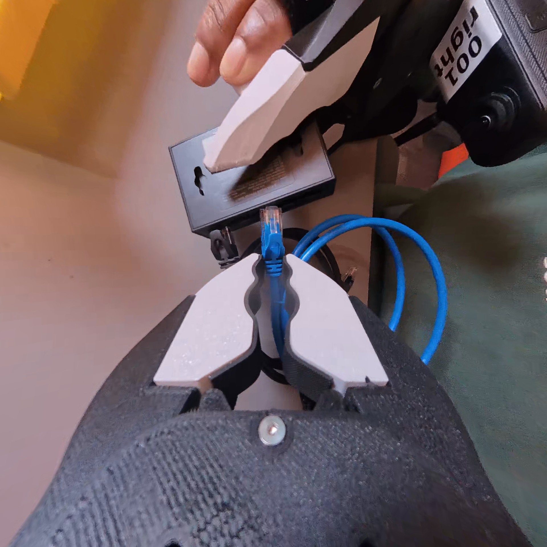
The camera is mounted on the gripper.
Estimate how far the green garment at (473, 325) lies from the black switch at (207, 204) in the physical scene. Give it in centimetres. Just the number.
23.3
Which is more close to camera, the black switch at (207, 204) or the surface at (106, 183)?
black switch at (207, 204)
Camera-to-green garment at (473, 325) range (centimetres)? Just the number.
19.5
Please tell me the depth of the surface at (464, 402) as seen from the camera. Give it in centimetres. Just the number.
19.3
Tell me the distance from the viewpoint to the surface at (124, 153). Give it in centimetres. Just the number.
15.5
